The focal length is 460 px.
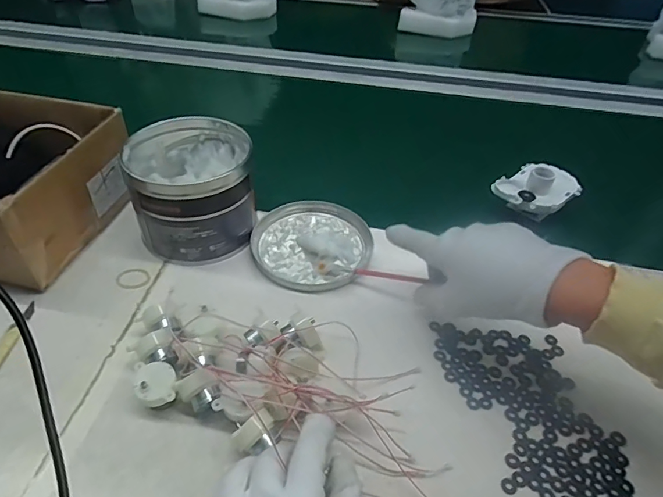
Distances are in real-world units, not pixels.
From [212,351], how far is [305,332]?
7.9 cm

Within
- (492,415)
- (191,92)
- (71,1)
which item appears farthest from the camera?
(191,92)

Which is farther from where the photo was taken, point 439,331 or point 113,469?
point 439,331

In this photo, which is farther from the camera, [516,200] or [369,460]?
[516,200]

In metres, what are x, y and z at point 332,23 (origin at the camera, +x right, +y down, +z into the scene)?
(-0.001, -0.599, 1.213)

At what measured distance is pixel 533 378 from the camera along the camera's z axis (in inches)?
15.54

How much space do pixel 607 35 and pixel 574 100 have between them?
0.329 meters

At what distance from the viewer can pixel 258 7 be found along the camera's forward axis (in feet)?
3.399

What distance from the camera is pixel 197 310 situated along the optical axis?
1.295 ft

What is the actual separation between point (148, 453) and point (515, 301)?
29.3 centimetres

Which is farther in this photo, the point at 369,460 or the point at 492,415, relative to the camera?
the point at 492,415

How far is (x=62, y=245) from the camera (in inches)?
17.43

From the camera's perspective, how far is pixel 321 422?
31.7 centimetres

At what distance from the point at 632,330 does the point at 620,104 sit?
2.290ft

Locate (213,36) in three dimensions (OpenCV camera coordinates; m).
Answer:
(-0.294, -0.526, 1.116)

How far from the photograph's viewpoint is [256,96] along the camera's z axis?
1.657 m

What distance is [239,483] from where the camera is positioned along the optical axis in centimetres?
28.8

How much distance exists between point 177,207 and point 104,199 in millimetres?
123

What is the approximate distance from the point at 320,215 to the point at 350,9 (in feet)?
2.811

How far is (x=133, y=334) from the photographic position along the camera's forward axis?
0.400 meters

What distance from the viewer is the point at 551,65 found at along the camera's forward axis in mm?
1245

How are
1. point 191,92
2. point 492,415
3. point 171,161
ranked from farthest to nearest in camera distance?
1. point 191,92
2. point 171,161
3. point 492,415

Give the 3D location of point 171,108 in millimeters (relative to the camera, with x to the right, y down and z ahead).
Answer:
(-618, -535, 1721)
